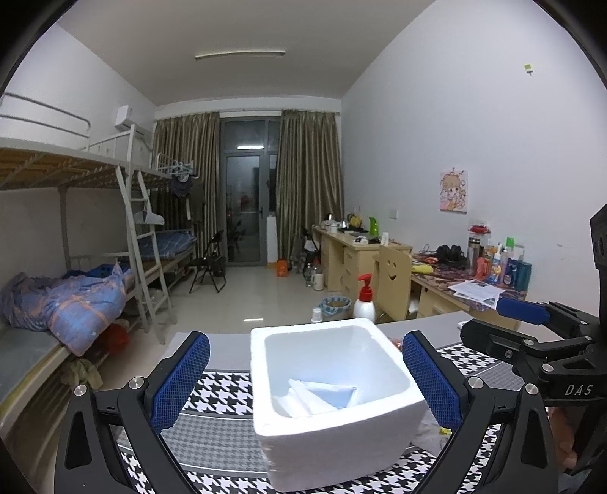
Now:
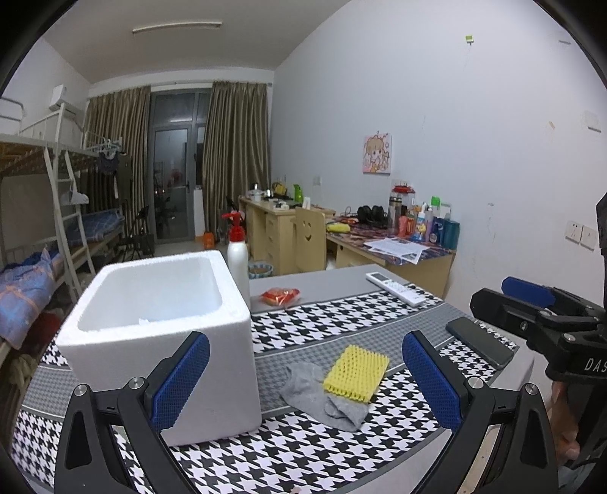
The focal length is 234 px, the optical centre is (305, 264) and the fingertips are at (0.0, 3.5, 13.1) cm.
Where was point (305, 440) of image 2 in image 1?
[426, 472]
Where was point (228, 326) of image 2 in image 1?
[411, 406]
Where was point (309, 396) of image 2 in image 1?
[428, 437]
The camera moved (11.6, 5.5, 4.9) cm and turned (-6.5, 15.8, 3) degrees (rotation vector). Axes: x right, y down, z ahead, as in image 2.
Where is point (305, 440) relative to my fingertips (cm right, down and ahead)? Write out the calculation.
In image 1: (426, 472)
Lens distortion: too large to triangulate
Depth ≈ 20.7 cm
Right of the camera ≈ 0.0 cm
Down from the camera ≈ 19.7 cm
From the fingertips = (right, down, depth) - fingertips = (0.0, 19.7, 20.7) - (0.0, 3.5, 13.1) = (0.0, 16.2, 7.6) cm
Between the fingers? no
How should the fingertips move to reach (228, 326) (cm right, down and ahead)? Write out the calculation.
In image 1: (411, 406)
Lens distortion: too large to triangulate
Depth ≈ 15.7 cm
Right of the camera ≈ -5.5 cm
Down from the camera ≈ 4.4 cm
From the fingertips = (right, down, depth) - fingertips = (-5.5, 4.4, 15.7) - (0.0, 3.5, 13.1) = (-5.5, 0.9, 2.6) cm
Between the fingers? no
